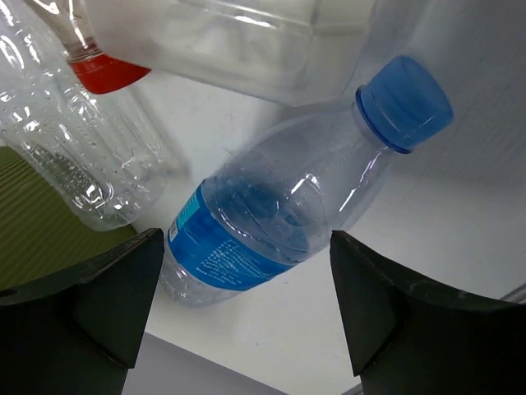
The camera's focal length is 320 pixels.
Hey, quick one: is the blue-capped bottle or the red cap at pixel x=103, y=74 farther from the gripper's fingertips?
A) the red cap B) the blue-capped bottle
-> A) the red cap
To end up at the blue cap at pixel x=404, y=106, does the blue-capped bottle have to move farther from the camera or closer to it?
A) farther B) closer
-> B) closer
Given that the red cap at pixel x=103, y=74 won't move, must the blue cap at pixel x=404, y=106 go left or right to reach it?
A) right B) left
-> B) left
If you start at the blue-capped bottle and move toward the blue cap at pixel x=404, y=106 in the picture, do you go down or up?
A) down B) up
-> B) up
